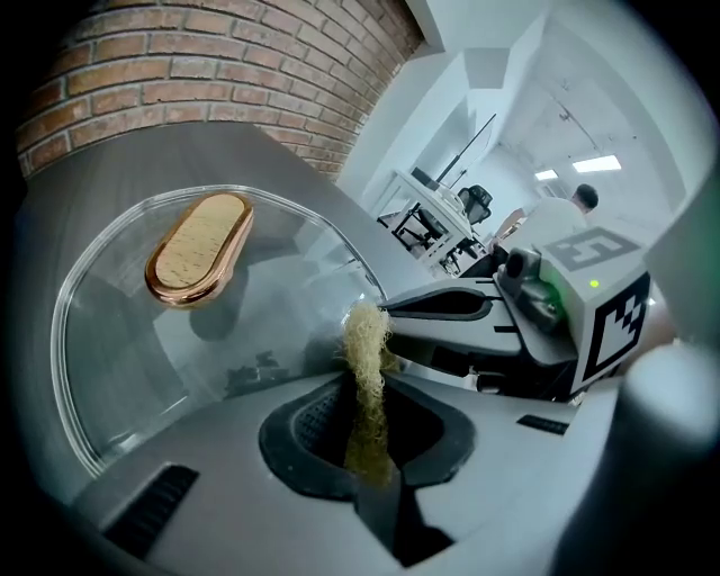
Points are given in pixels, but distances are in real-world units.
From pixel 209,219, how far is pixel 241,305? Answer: About 70 mm apart.
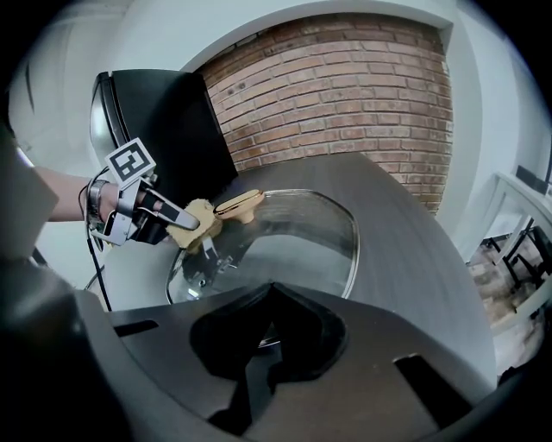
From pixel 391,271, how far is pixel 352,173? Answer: About 300 mm apart.
